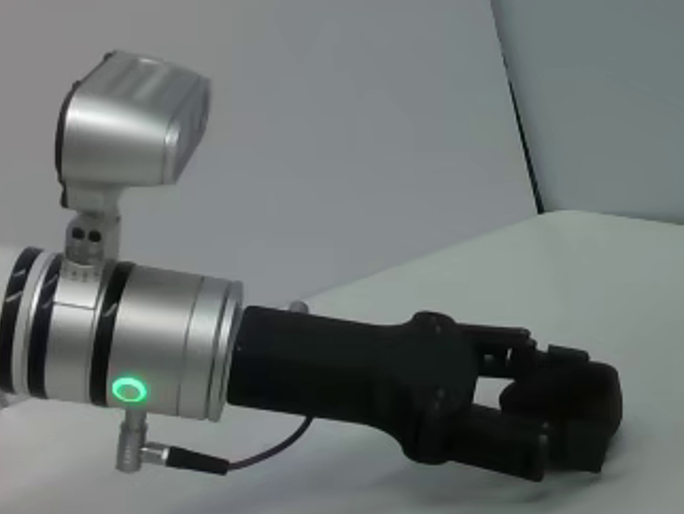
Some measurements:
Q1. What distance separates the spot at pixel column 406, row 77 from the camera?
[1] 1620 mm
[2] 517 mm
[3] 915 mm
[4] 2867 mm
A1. [3] 915 mm

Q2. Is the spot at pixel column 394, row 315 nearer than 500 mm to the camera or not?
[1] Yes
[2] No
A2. [2] No

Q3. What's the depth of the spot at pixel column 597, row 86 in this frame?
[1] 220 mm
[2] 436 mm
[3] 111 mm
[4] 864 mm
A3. [4] 864 mm

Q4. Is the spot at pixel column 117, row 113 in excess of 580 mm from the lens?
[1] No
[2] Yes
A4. [1] No

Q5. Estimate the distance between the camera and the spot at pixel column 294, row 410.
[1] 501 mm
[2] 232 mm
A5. [1] 501 mm

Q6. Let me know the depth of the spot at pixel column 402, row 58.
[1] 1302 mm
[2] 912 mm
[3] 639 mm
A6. [2] 912 mm

